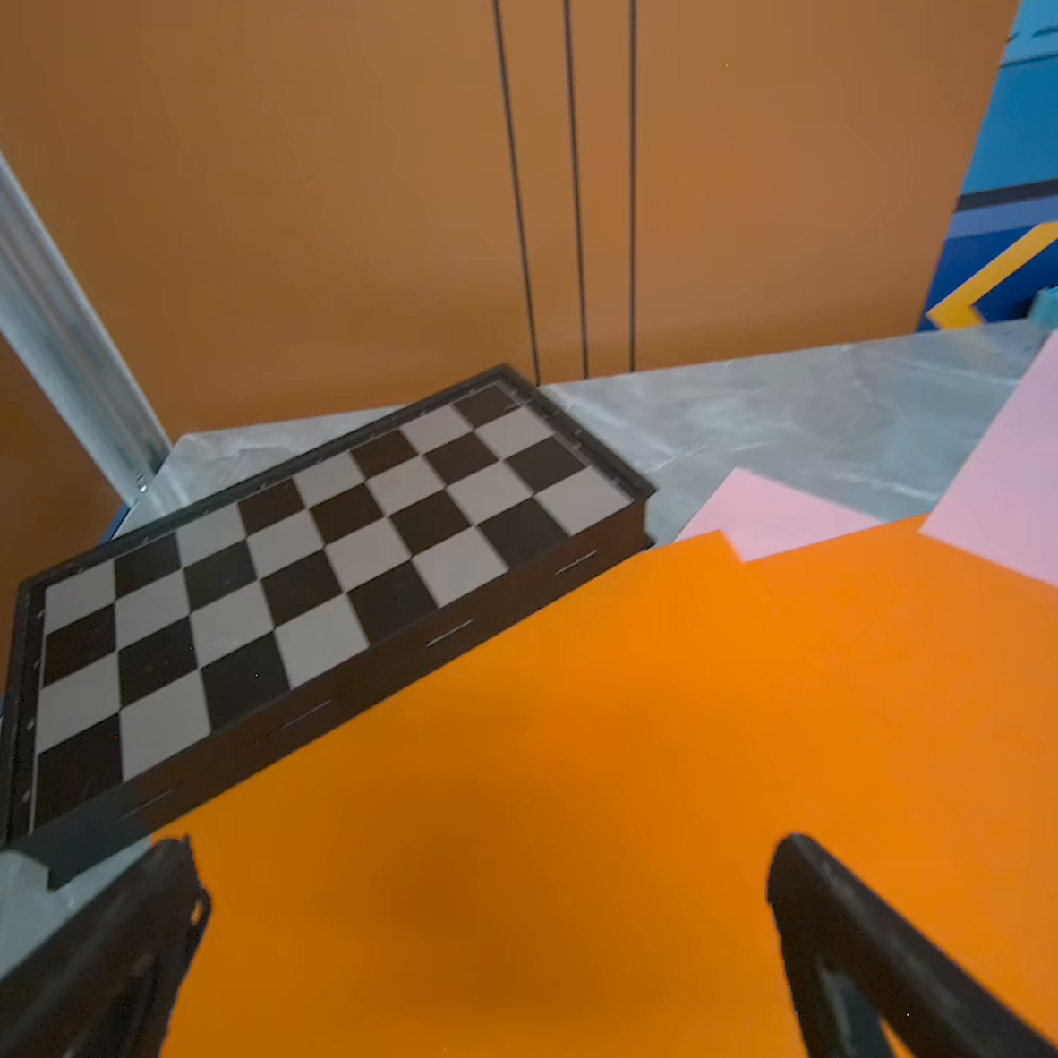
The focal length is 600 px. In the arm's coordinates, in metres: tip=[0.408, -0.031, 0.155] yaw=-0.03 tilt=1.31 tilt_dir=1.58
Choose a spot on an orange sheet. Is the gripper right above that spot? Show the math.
Orange sheet: at (484, 878)
Going straight down, the gripper lands at: (552, 1055)
Offset right in the image ~ -0.021 m
Offset up in the image ~ 0.048 m
Image right, in the arm's axes = (cos(yaw), sin(yaw)) = (cos(-0.03), sin(-0.03)) = (1.000, -0.030)
Image up, in the arm's axes = (-sin(yaw), cos(yaw)) = (0.030, 1.000)
Move = offset right * image right + offset up * image up = -0.021 * (1.000, -0.030) + 0.048 * (0.030, 1.000) = (-0.020, 0.049) m
New position = tip + move = (0.408, -0.031) + (-0.020, 0.049) = (0.388, 0.018) m
Length of the move = sqrt((-0.020)**2 + 0.049**2) = 0.053 m
Lined up (within 0.02 m)? 0.053 >= 0.02, so no
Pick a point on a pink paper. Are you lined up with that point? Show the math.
Pink paper: at (771, 520)
Going straight down, the gripper lands at: (552, 1055)
Offset right in the image ~ 0.134 m
Offset up in the image ~ 0.204 m
Image right, in the arm's axes = (cos(yaw), sin(yaw)) = (cos(-0.03), sin(-0.03)) = (1.000, -0.030)
Image up, in the arm's axes = (-sin(yaw), cos(yaw)) = (0.030, 1.000)
Move = offset right * image right + offset up * image up = 0.134 * (1.000, -0.030) + 0.204 * (0.030, 1.000) = (0.140, 0.200) m
New position = tip + move = (0.408, -0.031) + (0.140, 0.200) = (0.548, 0.169) m
Length of the move = sqrt(0.140**2 + 0.200**2) = 0.244 m
Lined up (within 0.02 m)? 0.244 >= 0.02, so no
